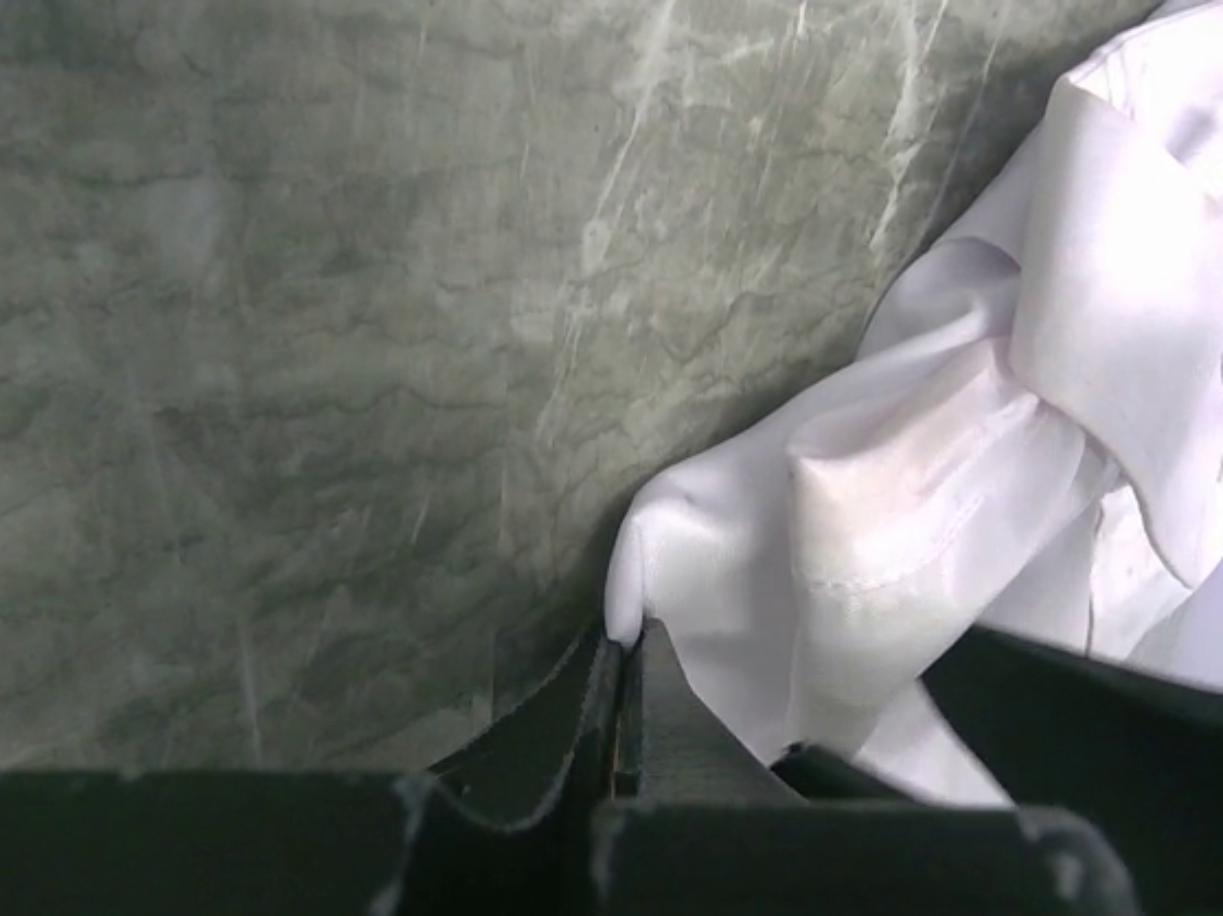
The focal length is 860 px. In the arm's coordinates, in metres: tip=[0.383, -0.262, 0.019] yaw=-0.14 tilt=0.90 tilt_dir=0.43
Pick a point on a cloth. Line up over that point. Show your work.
Cloth: pixel (1022, 461)
Where the gripper would land: (606, 619)
Offset right in the picture ~ 0.057 m
Offset up in the picture ~ 0.027 m
Picture right, in the arm's axes = (cos(yaw), sin(yaw)) = (cos(-0.14), sin(-0.14)) = (0.990, -0.140)
Picture up, in the arm's axes = (-sin(yaw), cos(yaw)) = (0.140, 0.990)
Move = offset right * picture right + offset up * picture up = 0.057 * (0.990, -0.140) + 0.027 * (0.140, 0.990) = (0.060, 0.019) m
Goal = tip + move = (0.383, -0.262) + (0.060, 0.019) = (0.443, -0.243) m
Distance to move = sqrt(0.060**2 + 0.019**2) = 0.063 m
Lined up before the move (within 0.02 m)? 0.063 >= 0.02, so no
